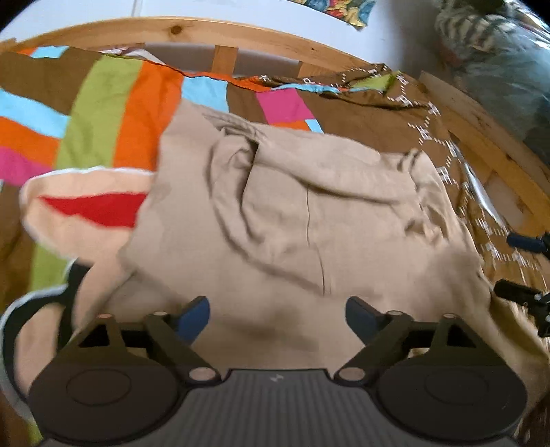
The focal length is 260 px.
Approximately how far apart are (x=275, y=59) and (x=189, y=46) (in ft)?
0.592

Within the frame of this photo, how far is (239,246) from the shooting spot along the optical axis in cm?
25.4

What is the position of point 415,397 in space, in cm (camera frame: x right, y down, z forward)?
(3.2, 3.8, 4.6)

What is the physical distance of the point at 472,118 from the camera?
1.520 ft

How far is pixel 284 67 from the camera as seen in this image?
0.468m

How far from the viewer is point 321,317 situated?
21.0 cm

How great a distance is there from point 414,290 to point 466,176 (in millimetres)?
343

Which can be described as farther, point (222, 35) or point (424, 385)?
point (222, 35)

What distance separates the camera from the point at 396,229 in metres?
0.296

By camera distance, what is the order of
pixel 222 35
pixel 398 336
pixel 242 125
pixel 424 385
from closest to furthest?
pixel 424 385 → pixel 398 336 → pixel 242 125 → pixel 222 35

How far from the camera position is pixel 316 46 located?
0.438 meters

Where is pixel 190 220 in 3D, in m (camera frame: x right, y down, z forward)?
(-0.086, -0.016, 0.240)

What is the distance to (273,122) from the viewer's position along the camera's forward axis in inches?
15.66

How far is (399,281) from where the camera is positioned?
10.60 inches

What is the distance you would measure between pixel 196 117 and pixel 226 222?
139 millimetres

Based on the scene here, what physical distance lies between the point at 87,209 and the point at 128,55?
1.016ft

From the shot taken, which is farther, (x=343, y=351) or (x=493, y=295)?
(x=493, y=295)

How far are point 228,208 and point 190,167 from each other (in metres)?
0.063

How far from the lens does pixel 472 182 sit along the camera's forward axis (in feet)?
1.457

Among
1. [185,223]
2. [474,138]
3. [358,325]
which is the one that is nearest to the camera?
[358,325]

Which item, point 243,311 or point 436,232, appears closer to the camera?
point 243,311

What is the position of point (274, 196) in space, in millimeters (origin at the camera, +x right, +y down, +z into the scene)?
(-5, -43, 268)

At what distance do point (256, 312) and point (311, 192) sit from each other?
0.484 ft
